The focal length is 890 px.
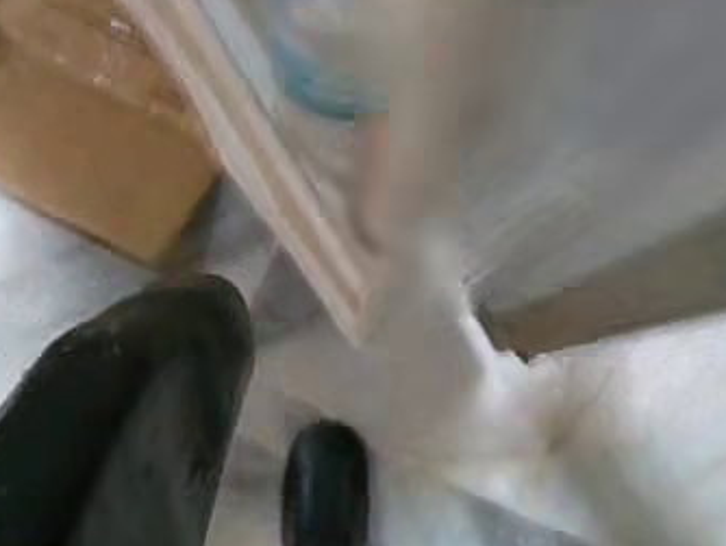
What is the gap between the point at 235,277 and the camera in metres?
0.714

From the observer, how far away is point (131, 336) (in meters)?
0.080

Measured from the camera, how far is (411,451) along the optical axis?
2.276 feet

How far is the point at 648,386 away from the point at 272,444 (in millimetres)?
299

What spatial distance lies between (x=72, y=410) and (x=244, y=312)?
3.6cm

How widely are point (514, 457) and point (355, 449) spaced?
0.408 ft

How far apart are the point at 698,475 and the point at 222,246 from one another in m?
0.420

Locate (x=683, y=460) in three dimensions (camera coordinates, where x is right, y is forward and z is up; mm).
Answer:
(256, 692, -150)

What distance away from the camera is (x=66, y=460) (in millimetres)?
66

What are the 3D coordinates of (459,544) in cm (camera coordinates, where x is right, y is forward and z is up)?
(7.5, 68.7, -20.9)

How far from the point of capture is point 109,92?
723 mm

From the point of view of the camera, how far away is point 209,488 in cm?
9.2

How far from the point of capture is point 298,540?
643 mm

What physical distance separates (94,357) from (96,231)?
0.648 meters

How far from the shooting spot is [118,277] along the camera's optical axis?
0.718m

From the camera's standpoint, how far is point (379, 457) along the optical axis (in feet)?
2.275

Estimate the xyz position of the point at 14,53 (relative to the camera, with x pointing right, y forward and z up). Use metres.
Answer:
(-0.272, 0.731, 0.173)

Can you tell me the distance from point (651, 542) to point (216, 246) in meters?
0.414
